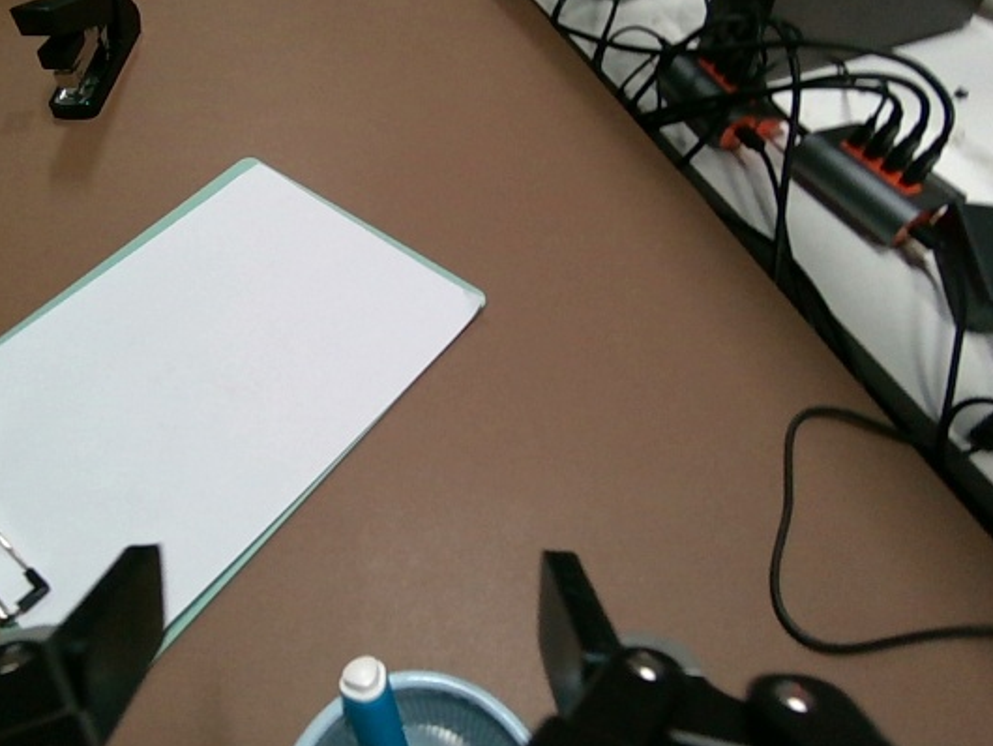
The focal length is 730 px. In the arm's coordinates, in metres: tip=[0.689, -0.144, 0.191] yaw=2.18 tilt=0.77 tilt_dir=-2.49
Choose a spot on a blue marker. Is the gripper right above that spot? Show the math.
Blue marker: pixel (370, 703)
Going straight down, the gripper lands at: (380, 653)
Gap right in the picture ~ -0.003 m
Gap up in the picture ~ -0.015 m
Picture right, in the arm's axes = (cos(yaw), sin(yaw)) = (cos(2.18), sin(2.18)) = (-0.572, 0.820)
Picture up, in the arm's axes = (-sin(yaw), cos(yaw)) = (-0.820, -0.572)
Move = gap right * picture right + gap up * picture up = -0.003 * (-0.572, 0.820) + (-0.015) * (-0.820, -0.572) = (0.014, 0.006) m
New position = tip + move = (0.689, -0.144) + (0.014, 0.006) = (0.703, -0.138) m
Distance to move = sqrt(0.014**2 + 0.006**2) = 0.015 m
Lined up (within 0.02 m)? 0.015 < 0.02, so yes
